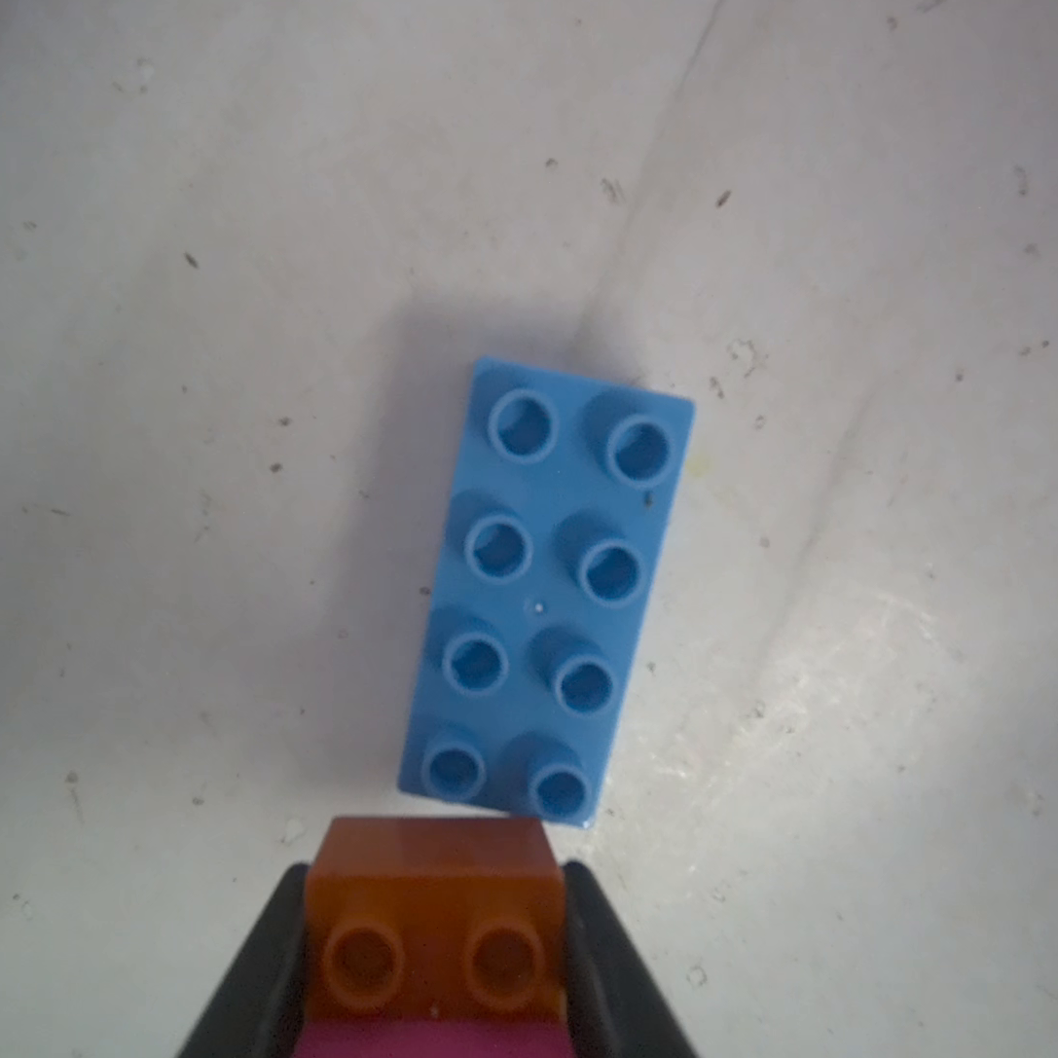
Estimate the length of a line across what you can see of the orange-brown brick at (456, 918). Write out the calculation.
Actual size ≈ 3.1 cm
Edge pixels: (305, 917), (562, 919)
Apparent size = sqrt((562 - 305)^2 + (919 - 917)^2) = 257 px
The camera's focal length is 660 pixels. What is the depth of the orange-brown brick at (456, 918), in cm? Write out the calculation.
Depth = focal length * actual size / apparent size = 660 * 3.1 / 257 = 8.0 cm
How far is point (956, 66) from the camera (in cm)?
10.0
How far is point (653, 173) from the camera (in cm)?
10.3
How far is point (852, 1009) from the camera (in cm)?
13.0
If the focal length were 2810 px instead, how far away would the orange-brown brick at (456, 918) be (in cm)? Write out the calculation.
Depth = focal length * actual size / apparent size = 2810 * 3.1 / 257 = 33.9 cm
